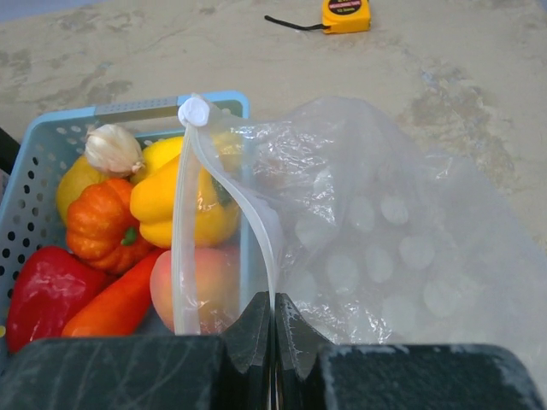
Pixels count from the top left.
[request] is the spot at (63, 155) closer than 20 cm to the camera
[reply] Nope
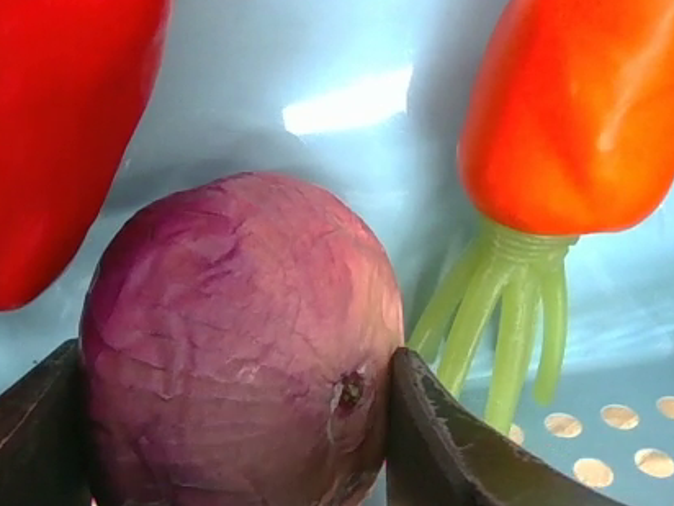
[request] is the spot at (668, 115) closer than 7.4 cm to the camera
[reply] Nope
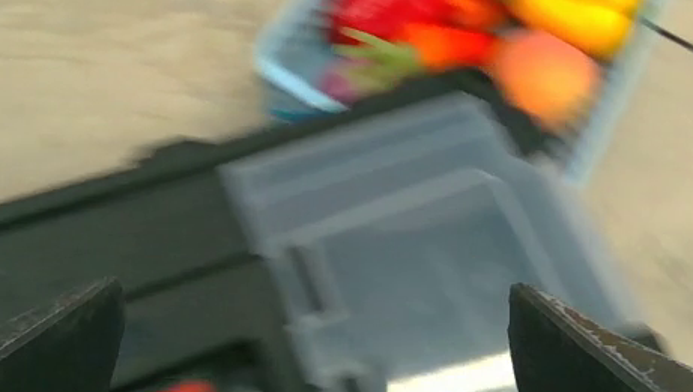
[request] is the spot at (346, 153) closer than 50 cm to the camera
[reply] Yep
